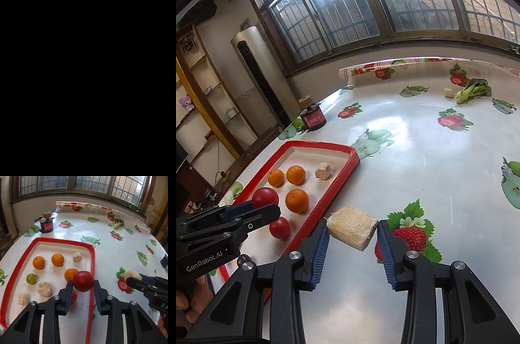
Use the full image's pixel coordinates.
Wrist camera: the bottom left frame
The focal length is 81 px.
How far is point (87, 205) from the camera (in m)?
0.430
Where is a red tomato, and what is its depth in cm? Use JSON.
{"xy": [83, 282], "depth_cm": 10.7}
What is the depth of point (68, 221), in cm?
40.3
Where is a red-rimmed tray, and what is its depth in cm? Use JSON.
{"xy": [25, 254], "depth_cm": 19.9}
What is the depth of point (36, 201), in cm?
98.8
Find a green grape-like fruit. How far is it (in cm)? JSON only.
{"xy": [31, 278], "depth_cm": 16.1}
